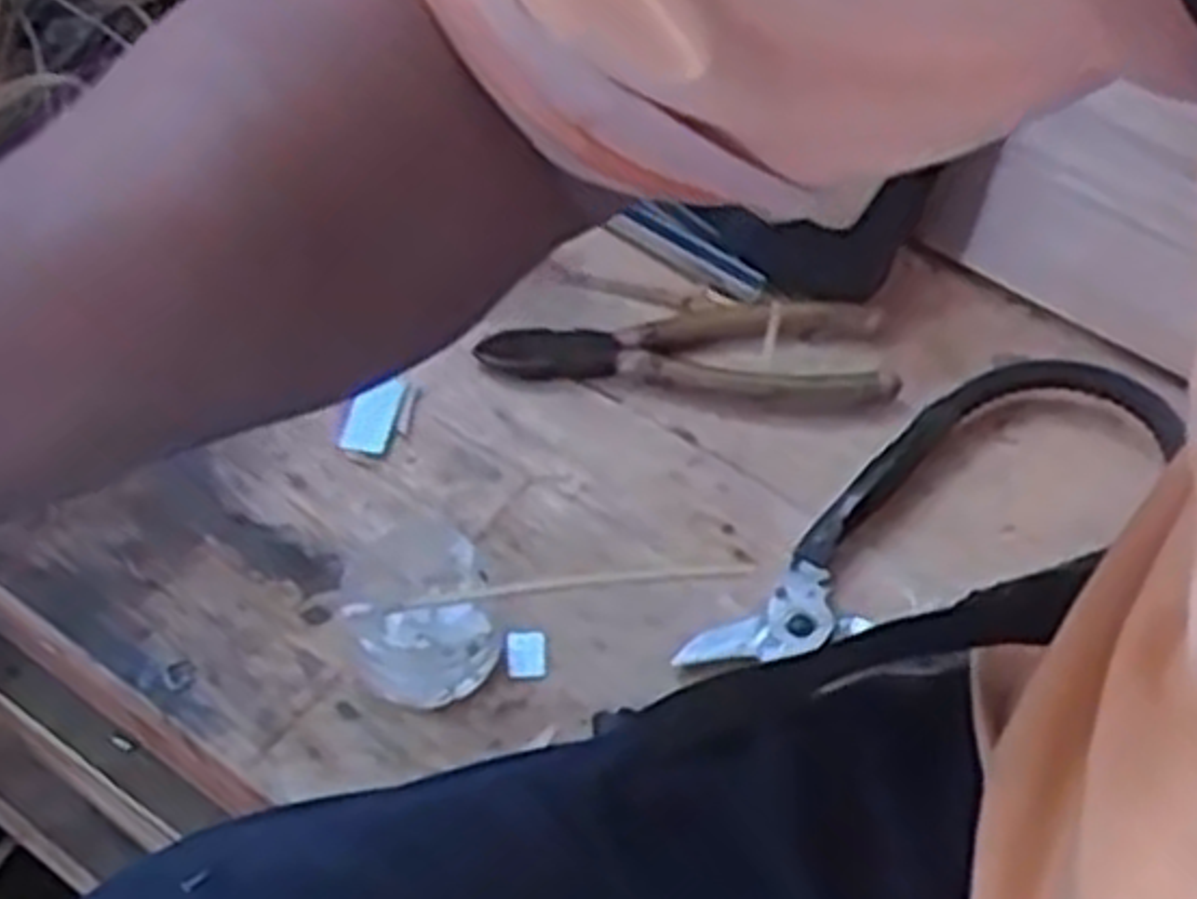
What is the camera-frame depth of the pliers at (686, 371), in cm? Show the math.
Edges: (490, 374), (892, 374)
True size across the line of sight ≈ 16.4 cm
Size in pixels = 892 − 490 = 402 px
Focal length ≈ 1480 px
Depth = focal length × true size ÷ size in pixels = 1480 × 16.4 ÷ 402 = 60.4 cm
